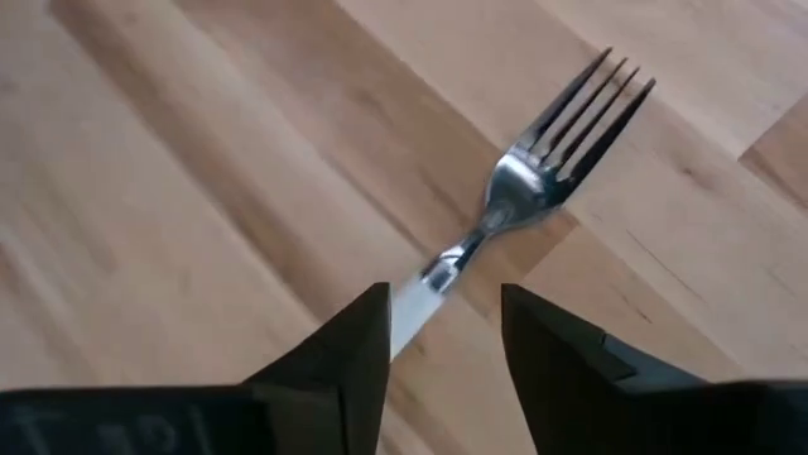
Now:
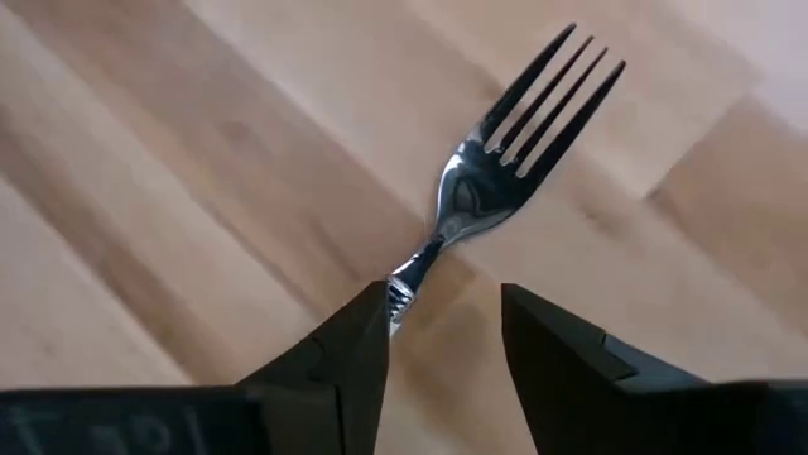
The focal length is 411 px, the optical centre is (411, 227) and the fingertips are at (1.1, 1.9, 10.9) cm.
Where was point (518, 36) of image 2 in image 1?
[619, 14]
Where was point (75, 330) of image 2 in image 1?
[210, 265]
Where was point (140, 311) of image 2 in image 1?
[265, 249]
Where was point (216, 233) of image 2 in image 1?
[336, 181]
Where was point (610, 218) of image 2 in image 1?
[706, 174]
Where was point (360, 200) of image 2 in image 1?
[464, 152]
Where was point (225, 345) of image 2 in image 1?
[338, 280]
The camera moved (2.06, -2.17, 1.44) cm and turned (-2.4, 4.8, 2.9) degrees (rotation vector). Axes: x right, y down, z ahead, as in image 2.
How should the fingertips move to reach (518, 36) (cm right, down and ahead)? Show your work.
Match in image 1: (619, 14)
Lens distortion: small
Corrected for the turn = (619, 14) rotated by (2.4, -4.8, -2.9) degrees = (570, -9)
Disparity in x = 570 - 518 = 52 px
Pixels from centre = 570 - 411 = 159 px
Depth = (focal length * move right - pixels from centre * move ahead) / disparity = (411 * 2.06 - 159 * 1.44) / 52 = (846.66 - 228.96) / 52 = 617.7 / 52 = 11.9 cm
Right of the camera = (x - centre x) * depth / focal length = (518 - 411) * 11.9 / 411 = 3.1 cm
Down from the camera = (y - centre y) * depth / focal length = (36 - 227) * 11.9 / 411 = -5.5 cm
Offset = (right, down, depth) - fingertips = (3.1, -5.5, 11.9) - (1.1, 1.9, 10.9) = (2.0, -7.4, 1.0) cm
Would the fingertips close on that exact spot? no
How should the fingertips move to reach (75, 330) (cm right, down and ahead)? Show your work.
Match in image 1: (210, 265)
Lens distortion: small
Corrected for the turn = (210, 265) rotated by (2.4, -4.8, -2.9) degrees = (168, 260)
Disparity in x = 168 - 75 = 93 px
Pixels from centre = 168 - 411 = -243 px
Depth = (focal length * move right - pixels from centre * move ahead) / disparity = (411 * 2.06 - (-243) * 1.44) / 93 = (846.66 - (-349.92)) / 93 = 1196.58 / 93 = 12.9 cm
Right of the camera: about -10.7 cm
Down from the camera: about 3.3 cm
Offset = (right, down, depth) - fingertips = (-10.7, 3.3, 12.9) - (1.1, 1.9, 10.9) = (-11.8, 1.4, 2.0) cm
Would the fingertips close on that exact spot? no
